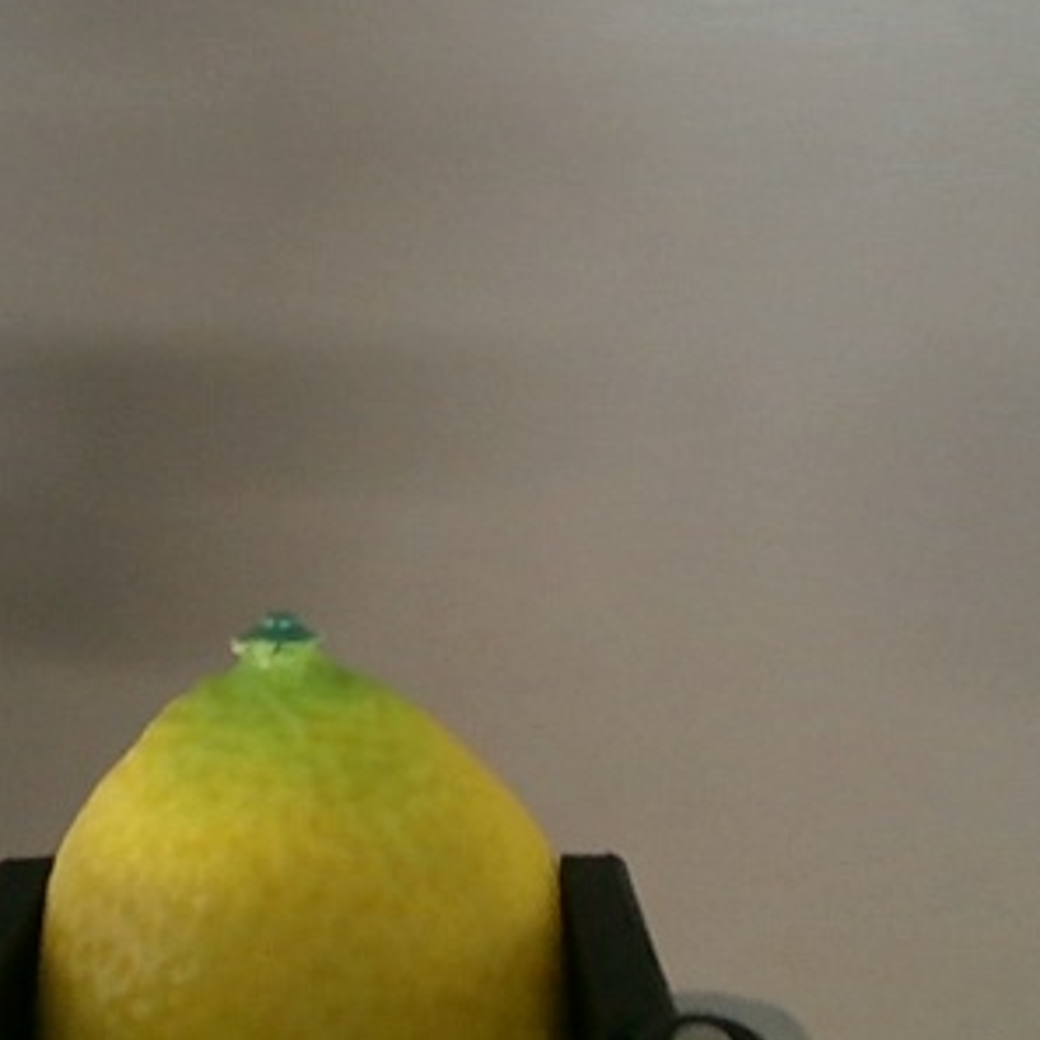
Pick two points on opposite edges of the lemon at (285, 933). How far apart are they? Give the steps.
Actual size ~ 5.1 cm
Endpoints: (47, 933), (558, 933)
Apparent size = 558 - 47 = 511 px
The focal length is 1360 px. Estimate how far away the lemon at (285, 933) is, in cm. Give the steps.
Distance from the camera = focal length * actual size / apparent size = 1360 * 5.1 / 511 = 13.6 cm
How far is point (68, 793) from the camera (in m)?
0.372
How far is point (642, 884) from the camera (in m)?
0.365
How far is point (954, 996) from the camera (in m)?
0.370
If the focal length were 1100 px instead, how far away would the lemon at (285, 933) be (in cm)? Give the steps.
Distance from the camera = focal length * actual size / apparent size = 1100 * 5.1 / 511 = 11.0 cm
